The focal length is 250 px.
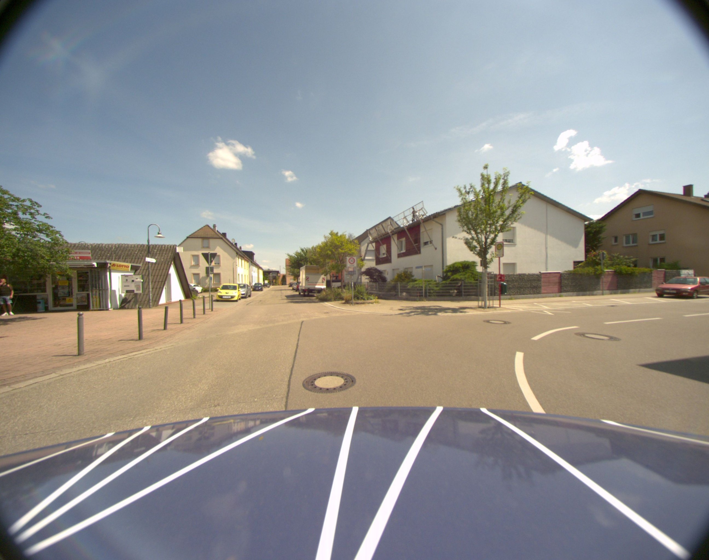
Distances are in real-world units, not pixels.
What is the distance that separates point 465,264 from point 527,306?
4.69 meters

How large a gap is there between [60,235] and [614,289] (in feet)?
109

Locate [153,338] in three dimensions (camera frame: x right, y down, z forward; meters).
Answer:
(-6.01, 1.65, 7.40)

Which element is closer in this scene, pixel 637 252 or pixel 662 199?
pixel 662 199

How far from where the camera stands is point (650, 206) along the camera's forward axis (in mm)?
26323

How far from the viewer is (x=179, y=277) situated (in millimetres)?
19099

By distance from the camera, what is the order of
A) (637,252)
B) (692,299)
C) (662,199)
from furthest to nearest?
(637,252), (662,199), (692,299)

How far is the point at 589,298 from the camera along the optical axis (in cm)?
1689

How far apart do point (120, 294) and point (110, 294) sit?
3.24ft

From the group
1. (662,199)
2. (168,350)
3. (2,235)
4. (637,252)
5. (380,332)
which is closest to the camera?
(168,350)

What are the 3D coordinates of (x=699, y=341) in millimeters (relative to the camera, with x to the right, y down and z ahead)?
(9118, 1548, 6599)

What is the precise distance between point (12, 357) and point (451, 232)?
19.9 meters

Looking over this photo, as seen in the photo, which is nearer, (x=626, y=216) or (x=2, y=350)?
(x=2, y=350)

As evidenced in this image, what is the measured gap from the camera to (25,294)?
13372 mm

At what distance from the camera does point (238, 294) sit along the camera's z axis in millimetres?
20456

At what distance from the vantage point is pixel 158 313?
43.5 ft

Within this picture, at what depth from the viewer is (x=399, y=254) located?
2526 centimetres

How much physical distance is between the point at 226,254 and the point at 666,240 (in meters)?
55.6

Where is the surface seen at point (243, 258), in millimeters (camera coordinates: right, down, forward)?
(-22070, -4702, 48662)

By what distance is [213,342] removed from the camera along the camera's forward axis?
673 centimetres

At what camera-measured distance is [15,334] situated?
844 centimetres

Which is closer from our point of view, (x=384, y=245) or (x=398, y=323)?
(x=398, y=323)

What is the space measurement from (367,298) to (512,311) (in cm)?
773
